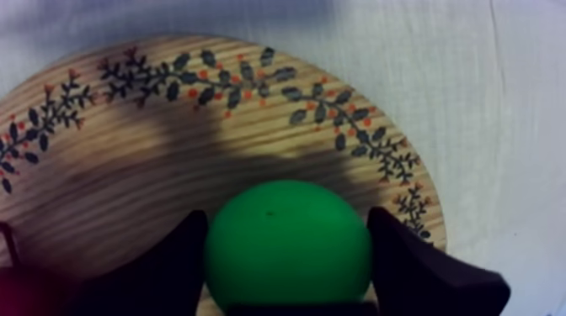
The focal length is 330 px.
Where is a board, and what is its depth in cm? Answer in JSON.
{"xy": [126, 168], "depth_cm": 13.5}
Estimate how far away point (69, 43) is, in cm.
12.1
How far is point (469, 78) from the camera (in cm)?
17.8
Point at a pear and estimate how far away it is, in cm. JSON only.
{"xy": [286, 244], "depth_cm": 11.1}
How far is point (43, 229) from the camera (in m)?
0.132
